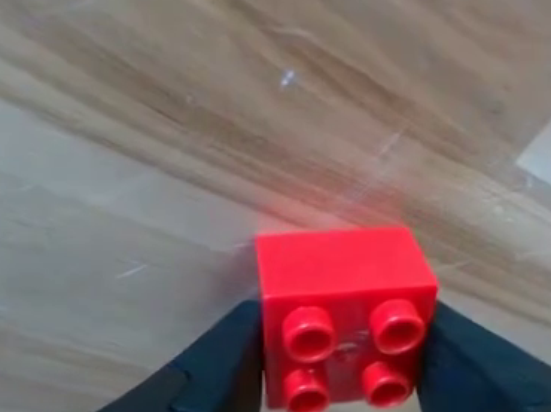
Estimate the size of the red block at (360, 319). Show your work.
Real span ≈ 3.1 cm
Opposite edges: (264, 326), (431, 315)
Apparent span = √((431 - 264)² + (326 - 315)²) = 167 px
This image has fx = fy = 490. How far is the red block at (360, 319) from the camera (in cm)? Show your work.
Distance = focal length · real span / apparent span = 490 · 3.1 / 167 = 9.1 cm
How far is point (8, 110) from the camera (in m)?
0.080
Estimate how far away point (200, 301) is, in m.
0.107
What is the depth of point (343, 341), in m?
0.091
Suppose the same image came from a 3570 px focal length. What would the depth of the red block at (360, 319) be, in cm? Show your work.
Distance = focal length · real span / apparent span = 3570 · 3.1 / 167 = 66.3 cm
